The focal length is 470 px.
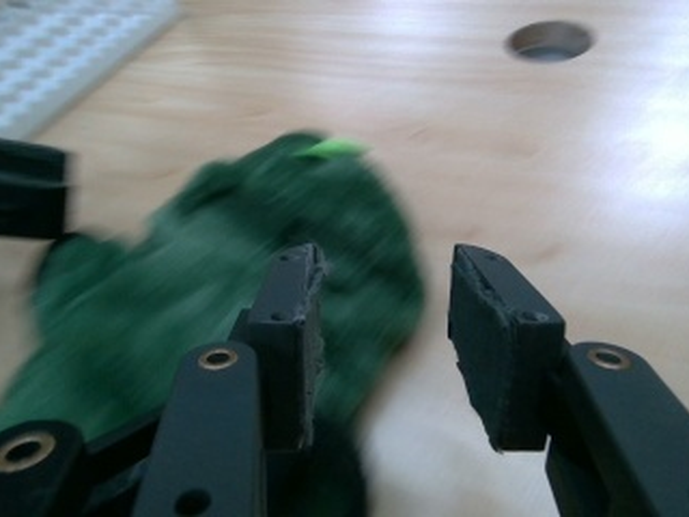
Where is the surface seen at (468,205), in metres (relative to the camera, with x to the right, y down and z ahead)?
(0.056, -0.024, 0.212)

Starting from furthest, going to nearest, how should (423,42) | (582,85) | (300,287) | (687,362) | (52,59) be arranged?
(52,59)
(423,42)
(582,85)
(687,362)
(300,287)

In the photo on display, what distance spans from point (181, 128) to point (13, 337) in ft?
0.518

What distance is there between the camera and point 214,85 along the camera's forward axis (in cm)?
33.4

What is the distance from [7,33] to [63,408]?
0.907 feet

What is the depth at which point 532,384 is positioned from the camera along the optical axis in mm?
74

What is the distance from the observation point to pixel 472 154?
9.20 inches

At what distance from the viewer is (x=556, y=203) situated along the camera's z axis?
0.203 m

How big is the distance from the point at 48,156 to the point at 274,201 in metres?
0.113

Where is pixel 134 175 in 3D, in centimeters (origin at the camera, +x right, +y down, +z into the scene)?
(-12.7, -5.0, 28.3)

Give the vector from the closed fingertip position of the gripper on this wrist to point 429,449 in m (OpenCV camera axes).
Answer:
(0.018, 0.055, 0.038)

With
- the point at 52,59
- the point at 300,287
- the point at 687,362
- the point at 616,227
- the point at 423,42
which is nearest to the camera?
the point at 300,287

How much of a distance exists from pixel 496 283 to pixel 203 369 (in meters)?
0.051

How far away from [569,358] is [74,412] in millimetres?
162

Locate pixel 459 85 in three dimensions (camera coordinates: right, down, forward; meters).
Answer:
(0.068, -0.102, 0.273)

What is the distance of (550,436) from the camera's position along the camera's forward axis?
76 millimetres

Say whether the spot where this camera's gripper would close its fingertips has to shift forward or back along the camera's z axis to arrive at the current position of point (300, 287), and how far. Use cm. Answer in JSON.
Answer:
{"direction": "back", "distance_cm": 2.8}

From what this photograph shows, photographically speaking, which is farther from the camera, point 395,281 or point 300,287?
point 395,281

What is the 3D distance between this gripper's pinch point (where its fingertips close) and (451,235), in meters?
0.100

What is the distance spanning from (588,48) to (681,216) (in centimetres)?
13.6

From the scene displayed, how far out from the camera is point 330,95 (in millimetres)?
295

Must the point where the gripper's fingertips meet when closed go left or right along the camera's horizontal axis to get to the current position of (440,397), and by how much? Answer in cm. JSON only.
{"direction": "right", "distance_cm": 2.3}

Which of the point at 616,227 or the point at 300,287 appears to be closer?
the point at 300,287

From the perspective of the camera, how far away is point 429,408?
0.159m

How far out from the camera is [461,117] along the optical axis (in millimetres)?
254

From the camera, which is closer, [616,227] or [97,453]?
[97,453]

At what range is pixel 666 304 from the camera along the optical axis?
164 mm
